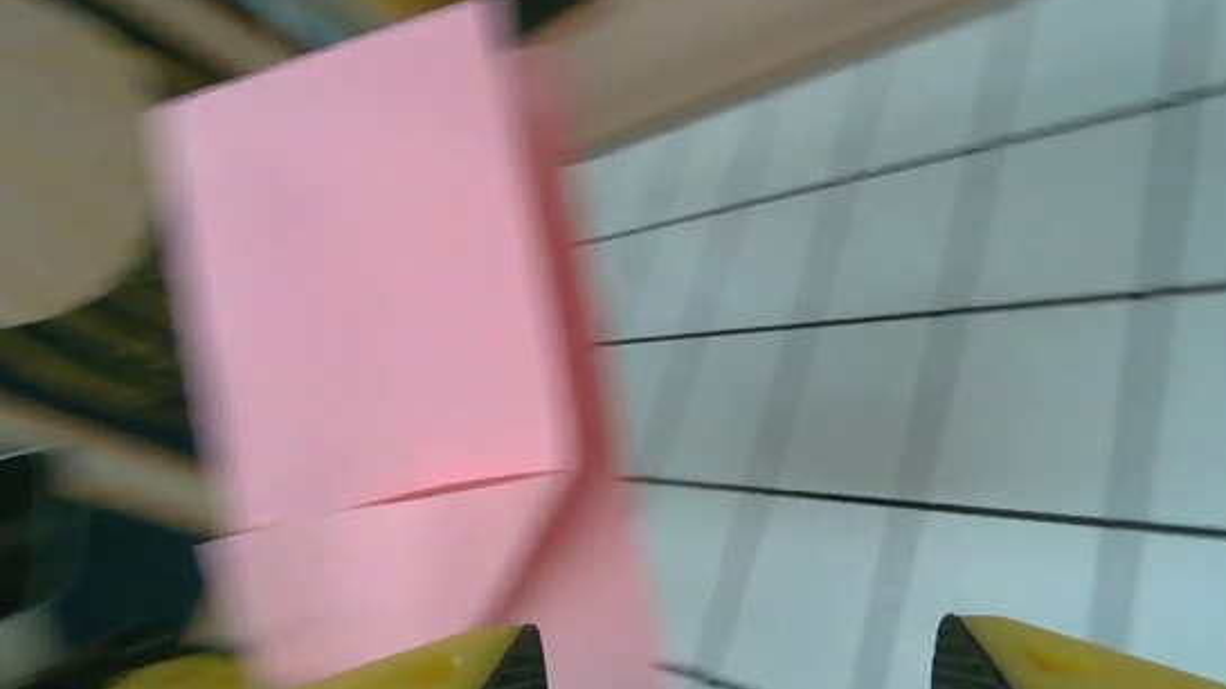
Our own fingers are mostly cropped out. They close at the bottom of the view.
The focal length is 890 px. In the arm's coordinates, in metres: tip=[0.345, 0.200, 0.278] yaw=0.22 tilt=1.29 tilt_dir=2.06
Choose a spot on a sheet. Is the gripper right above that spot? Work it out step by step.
Sheet: at (372, 374)
Going straight down, the gripper lands: below the image
Error right in the image ≈ -0.094 m
Error up in the image ≈ 0.084 m
Image right, in the arm's axes = (cos(yaw), sin(yaw)) = (cos(0.22), sin(0.22)) = (0.976, 0.218)
Image up, in the arm's axes = (-sin(yaw), cos(yaw)) = (-0.218, 0.976)
Move = error right · image right + error up · image up = -0.094 · (0.976, 0.218) + 0.084 · (-0.218, 0.976) = (-0.110, 0.061) m
Target = tip + move = (0.345, 0.200) + (-0.110, 0.061) = (0.235, 0.261) m
Length of the move = √((-0.110)² + 0.061²) = 0.126 m
Lined up (within 0.02 m)? 0.126 ≥ 0.02, so no
